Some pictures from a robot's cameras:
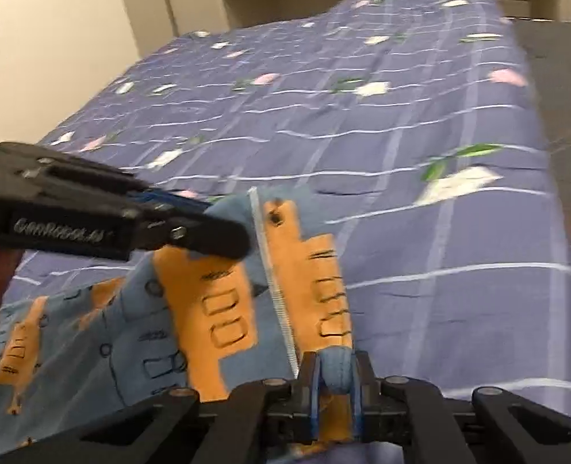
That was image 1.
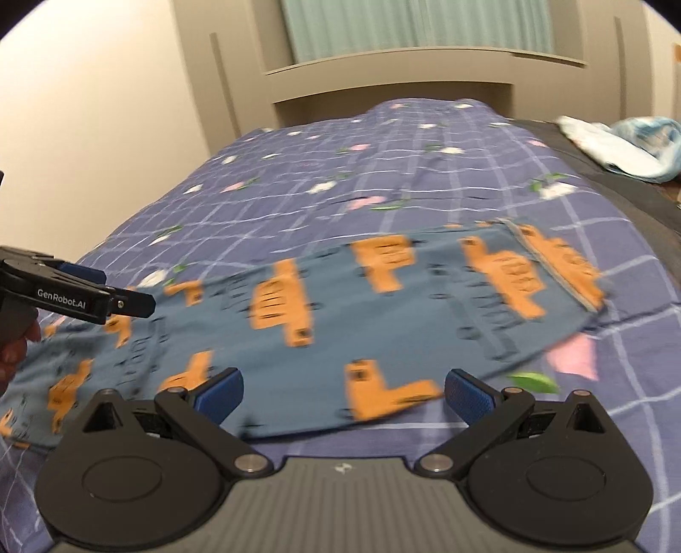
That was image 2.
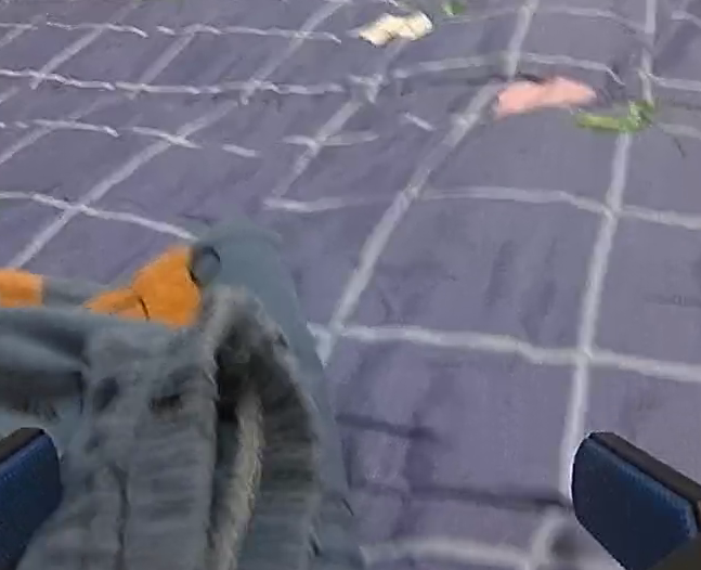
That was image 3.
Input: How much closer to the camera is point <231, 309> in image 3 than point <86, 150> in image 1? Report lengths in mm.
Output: 454 mm
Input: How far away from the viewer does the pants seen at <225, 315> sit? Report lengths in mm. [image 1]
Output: ~200 mm
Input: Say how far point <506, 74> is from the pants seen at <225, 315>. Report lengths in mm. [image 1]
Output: ~381 mm
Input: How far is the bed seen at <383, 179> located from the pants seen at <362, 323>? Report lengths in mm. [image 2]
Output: ~287 mm
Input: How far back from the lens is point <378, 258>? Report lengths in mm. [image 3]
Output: ~239 mm
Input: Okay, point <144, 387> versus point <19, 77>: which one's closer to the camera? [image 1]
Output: point <144, 387>
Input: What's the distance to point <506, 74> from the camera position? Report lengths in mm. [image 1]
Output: ~386 mm
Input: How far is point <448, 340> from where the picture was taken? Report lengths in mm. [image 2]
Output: ~192 mm
